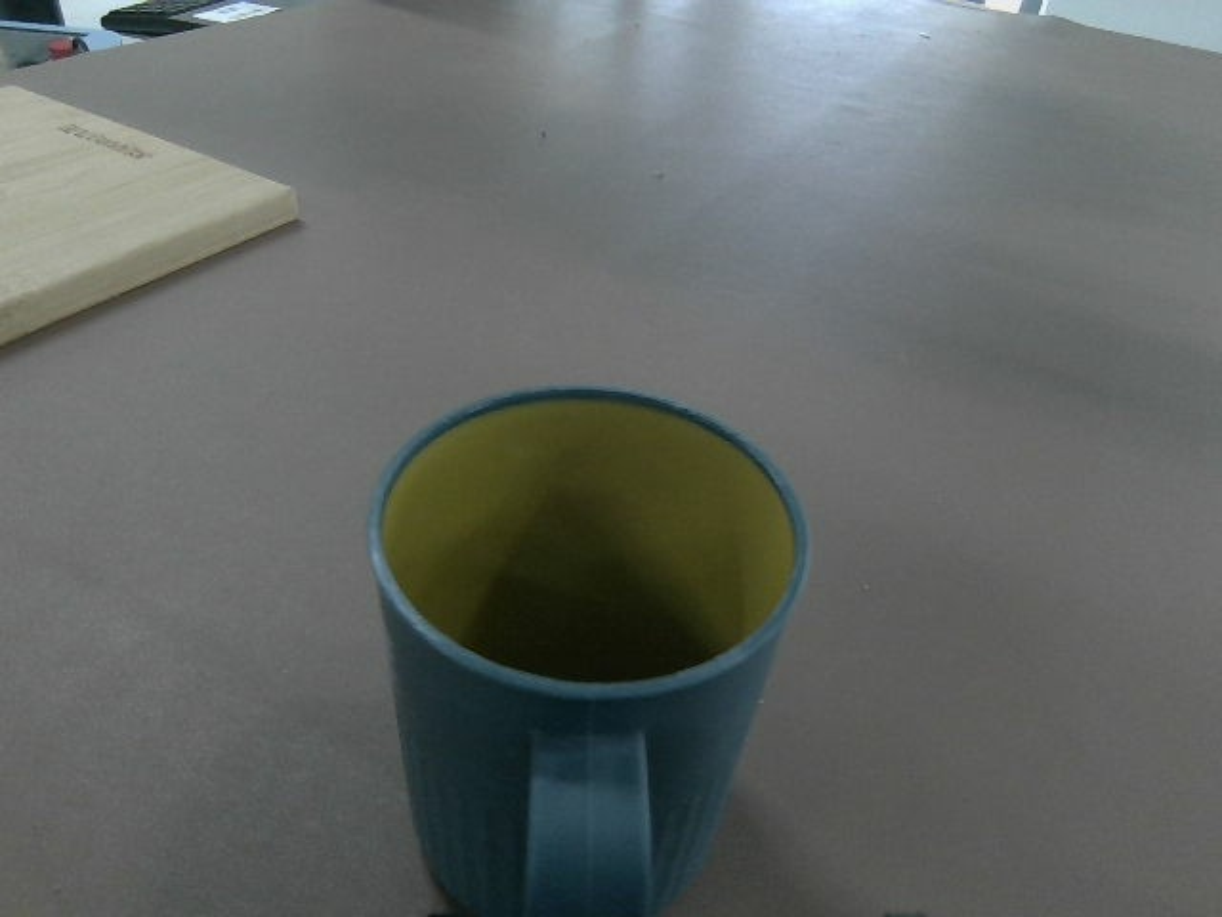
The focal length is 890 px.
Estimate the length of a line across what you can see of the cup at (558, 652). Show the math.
True span ~ 6.8 cm
Edges: (390, 652), (772, 652)
Span in the image = 772 - 390 = 382 px
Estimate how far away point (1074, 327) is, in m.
0.45
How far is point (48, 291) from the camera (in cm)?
36.3
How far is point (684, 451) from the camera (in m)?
0.20
